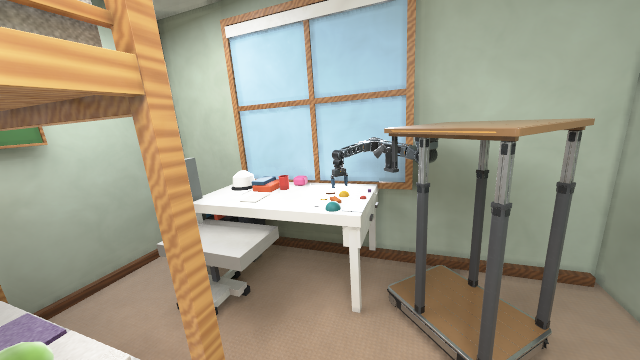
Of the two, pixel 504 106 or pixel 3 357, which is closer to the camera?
pixel 3 357

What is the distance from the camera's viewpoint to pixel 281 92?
7.859 feet

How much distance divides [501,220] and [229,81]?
2565mm

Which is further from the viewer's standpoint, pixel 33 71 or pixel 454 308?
pixel 454 308

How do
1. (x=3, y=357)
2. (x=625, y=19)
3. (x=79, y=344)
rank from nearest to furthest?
(x=3, y=357), (x=79, y=344), (x=625, y=19)

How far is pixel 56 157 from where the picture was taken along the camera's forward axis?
202.7cm

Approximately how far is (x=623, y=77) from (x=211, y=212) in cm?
305.7

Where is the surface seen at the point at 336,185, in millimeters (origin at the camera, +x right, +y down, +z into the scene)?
(156, 52, 2320)

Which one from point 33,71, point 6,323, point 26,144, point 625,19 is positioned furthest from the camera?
point 26,144

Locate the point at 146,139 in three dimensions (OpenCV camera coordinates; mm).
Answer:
(-446, -104, 631)

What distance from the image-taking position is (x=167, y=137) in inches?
25.43

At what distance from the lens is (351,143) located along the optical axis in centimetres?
227.6

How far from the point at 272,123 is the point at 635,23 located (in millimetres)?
2674

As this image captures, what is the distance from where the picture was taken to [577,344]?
1.428 meters

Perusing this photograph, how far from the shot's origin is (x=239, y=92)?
100.80 inches

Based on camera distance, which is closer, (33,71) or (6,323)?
(33,71)

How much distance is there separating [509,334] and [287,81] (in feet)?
8.087

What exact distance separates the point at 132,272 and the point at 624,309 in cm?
404.0

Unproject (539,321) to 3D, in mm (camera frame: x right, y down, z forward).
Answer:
(1240, 800, 1386)

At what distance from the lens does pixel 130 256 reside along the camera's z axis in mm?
2575

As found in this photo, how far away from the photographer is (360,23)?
2.004m

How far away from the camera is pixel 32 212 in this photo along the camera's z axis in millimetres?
1906

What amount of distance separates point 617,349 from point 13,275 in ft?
13.081
